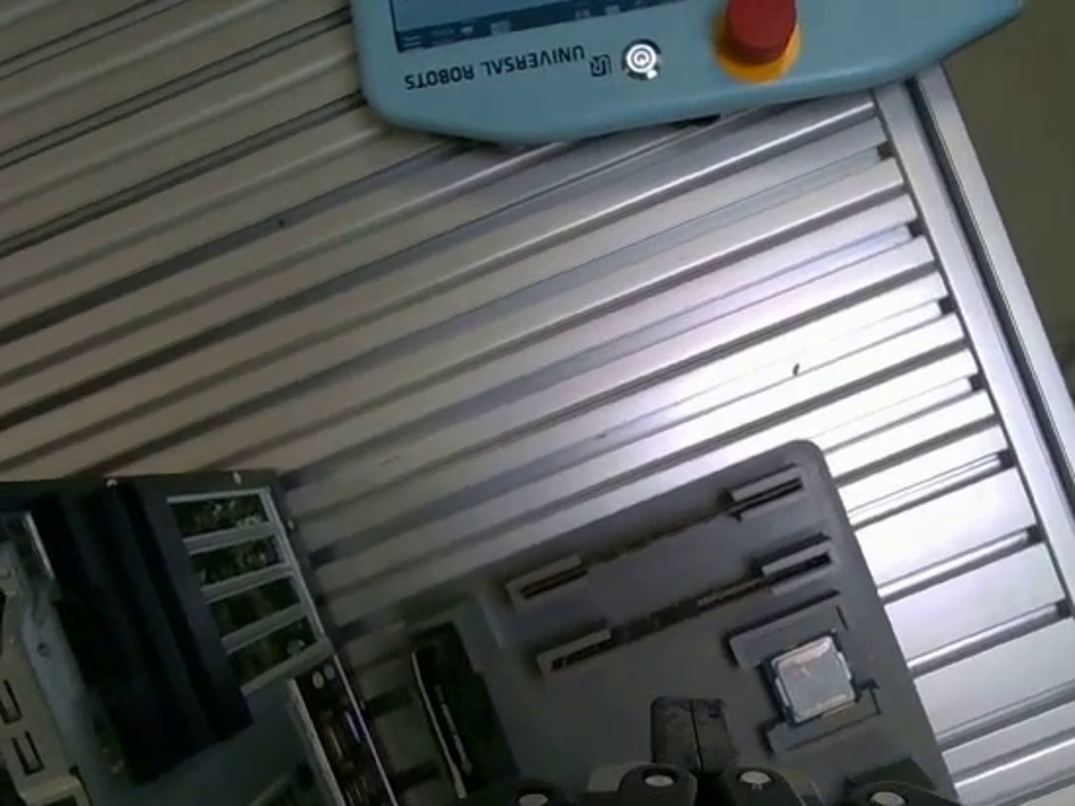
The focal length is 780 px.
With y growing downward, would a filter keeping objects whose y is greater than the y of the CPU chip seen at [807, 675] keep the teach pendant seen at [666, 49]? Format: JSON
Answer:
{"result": "no"}
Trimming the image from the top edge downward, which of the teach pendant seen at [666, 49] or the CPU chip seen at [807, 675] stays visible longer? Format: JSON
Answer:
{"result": "the CPU chip"}
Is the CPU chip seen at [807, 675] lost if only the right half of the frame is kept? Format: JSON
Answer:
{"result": "no"}
